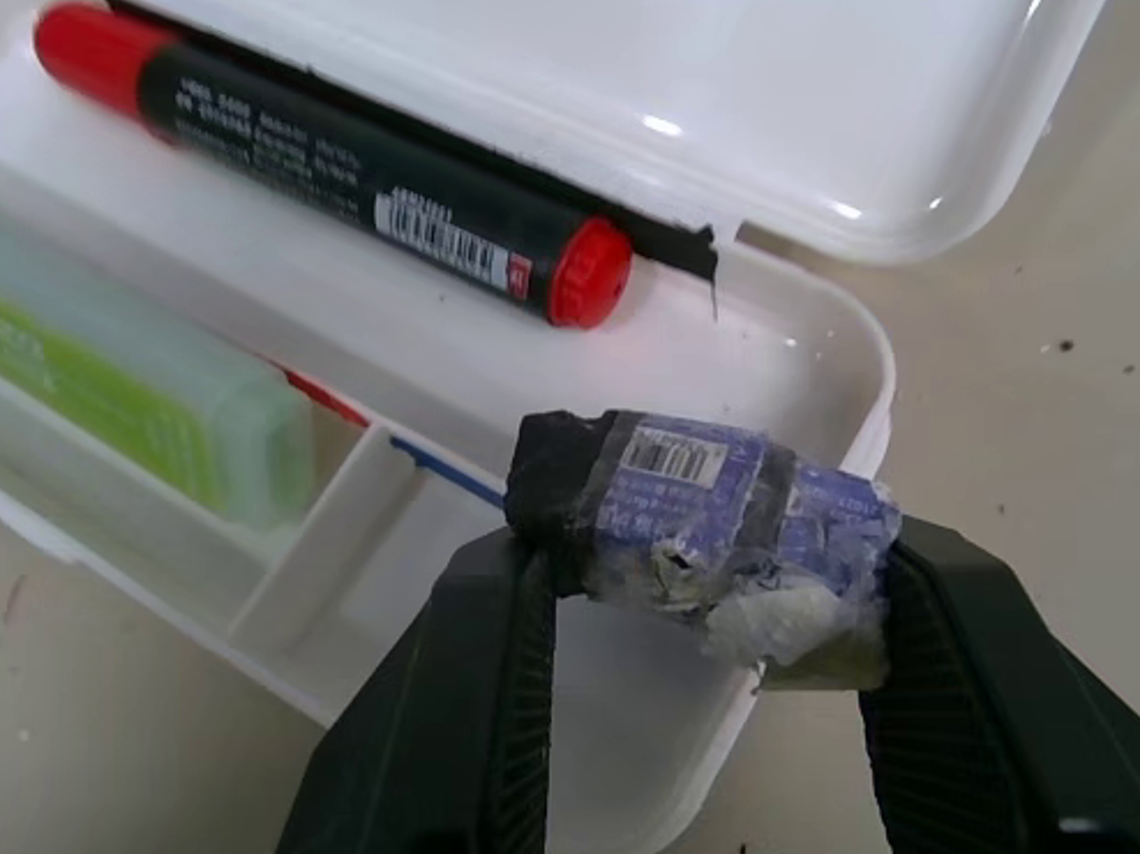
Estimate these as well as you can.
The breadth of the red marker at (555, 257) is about 1.6 cm.
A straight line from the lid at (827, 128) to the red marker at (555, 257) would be 5.1 cm long.
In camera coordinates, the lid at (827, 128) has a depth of 14.7 cm.
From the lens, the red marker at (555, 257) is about 13.5 cm away.
